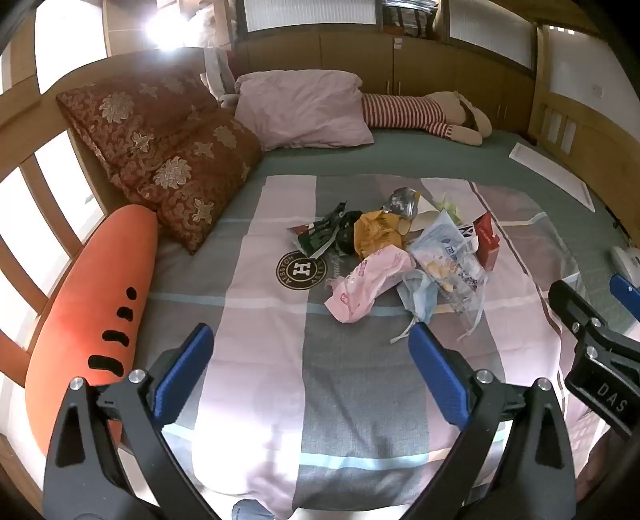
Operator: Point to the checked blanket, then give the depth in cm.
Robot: (256, 320), 33.3 cm
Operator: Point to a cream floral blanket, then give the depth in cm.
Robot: Not in frame
